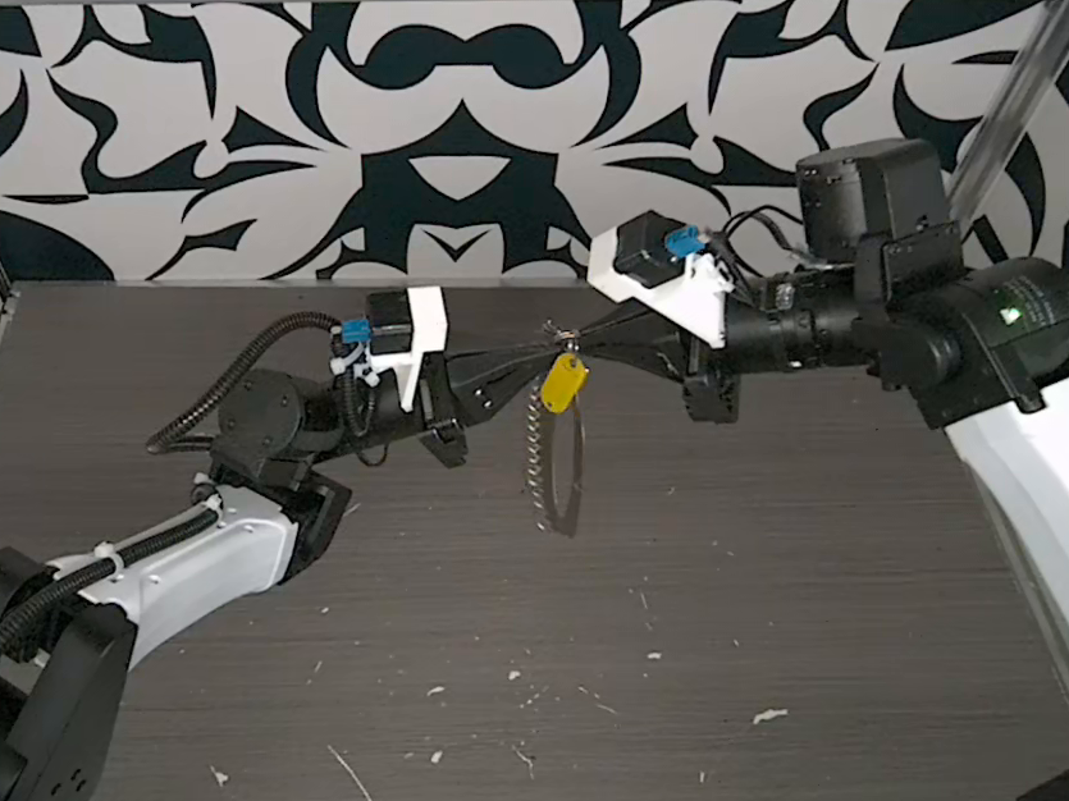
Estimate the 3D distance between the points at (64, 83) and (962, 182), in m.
1.027
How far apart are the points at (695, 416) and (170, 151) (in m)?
0.751
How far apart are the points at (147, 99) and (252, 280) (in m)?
0.275
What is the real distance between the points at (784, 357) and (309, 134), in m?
0.707
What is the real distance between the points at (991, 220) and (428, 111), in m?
0.672
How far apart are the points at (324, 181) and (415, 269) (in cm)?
18.1
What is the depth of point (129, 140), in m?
1.106
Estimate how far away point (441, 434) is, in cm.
62.8
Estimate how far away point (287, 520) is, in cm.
64.1
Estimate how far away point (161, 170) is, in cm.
113.3
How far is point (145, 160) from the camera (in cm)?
113.3
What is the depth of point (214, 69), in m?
1.044
